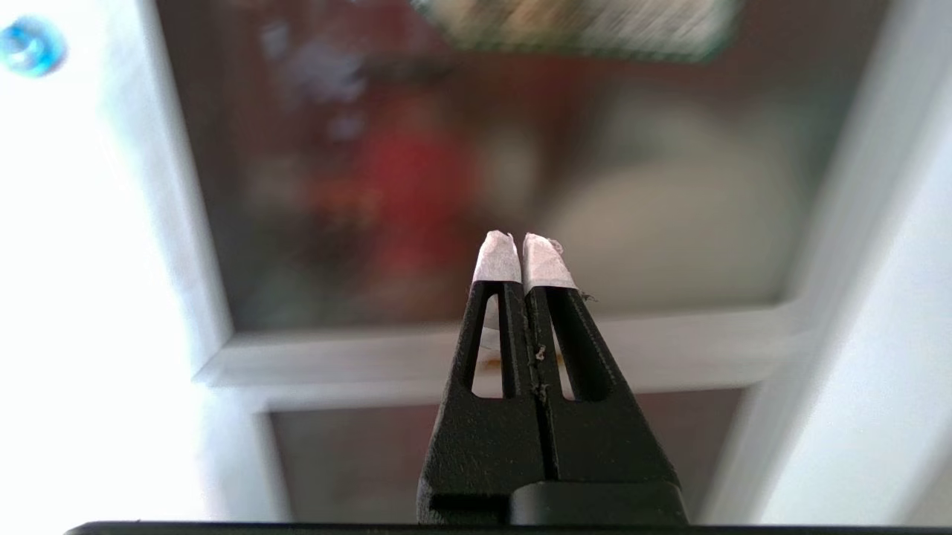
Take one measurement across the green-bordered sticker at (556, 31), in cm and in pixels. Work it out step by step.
Actual size ~ 22.0 cm
Opposite edges: (442, 31), (732, 31)
Apparent size = 732 - 442 = 290 px
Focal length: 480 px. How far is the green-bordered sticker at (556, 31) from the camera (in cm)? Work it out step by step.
Depth = focal length * actual size / apparent size = 480 * 22.0 / 290 = 36.4 cm
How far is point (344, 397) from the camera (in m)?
0.490
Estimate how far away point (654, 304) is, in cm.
46.9
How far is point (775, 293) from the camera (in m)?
0.475
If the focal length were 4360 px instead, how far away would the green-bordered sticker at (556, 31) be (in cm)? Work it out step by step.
Depth = focal length * actual size / apparent size = 4360 * 22.0 / 290 = 330.8 cm
